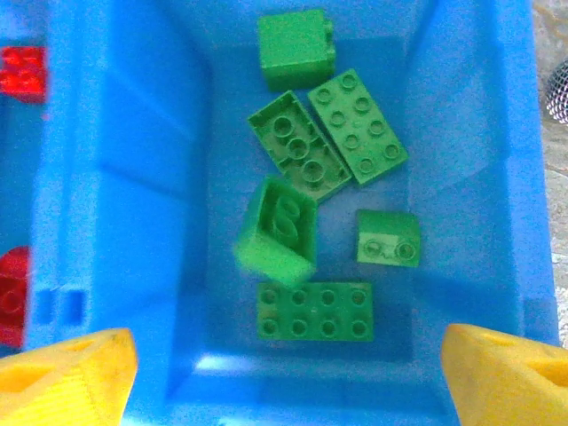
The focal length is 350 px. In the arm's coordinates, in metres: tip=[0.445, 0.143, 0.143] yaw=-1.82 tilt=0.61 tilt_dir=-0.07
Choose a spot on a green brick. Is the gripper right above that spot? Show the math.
Green brick: pixel (371, 150)
Going straight down, the gripper lands at: (311, 306)
Offset right in the picture ≈ 0.036 m
Offset up in the picture ≈ 0.086 m
Picture right, in the arm's axes = (cos(yaw), sin(yaw)) = (cos(-1.82), sin(-1.82)) = (-0.247, -0.969)
Picture up, in the arm's axes = (-sin(yaw), cos(yaw)) = (0.969, -0.247)
Move = offset right * picture right + offset up * picture up = 0.036 * (-0.247, -0.969) + 0.086 * (0.969, -0.247) = (0.074, -0.056) m
Target = tip + move = (0.445, 0.143) + (0.074, -0.056) = (0.519, 0.087) m
Distance to move = sqrt(0.074^2 + (-0.056)^2) = 0.093 m
Lined up (within 0.02 m)? 0.093 >= 0.02, so no
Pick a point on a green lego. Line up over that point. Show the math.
Green lego: pixel (295, 40)
Going straight down, the gripper lands at: (311, 306)
Offset right in the picture ≈ -0.005 m
Offset up in the picture ≈ 0.147 m
Picture right, in the arm's axes = (cos(yaw), sin(yaw)) = (cos(-1.82), sin(-1.82)) = (-0.247, -0.969)
Picture up, in the arm's axes = (-sin(yaw), cos(yaw)) = (0.969, -0.247)
Move = offset right * picture right + offset up * picture up = -0.005 * (-0.247, -0.969) + 0.147 * (0.969, -0.247) = (0.144, -0.031) m
Target = tip + move = (0.445, 0.143) + (0.144, -0.031) = (0.589, 0.112) m
Distance to move = sqrt(0.144^2 + (-0.031)^2) = 0.147 m
Already lined up (within 0.02 m)? 0.147 >= 0.02, so no
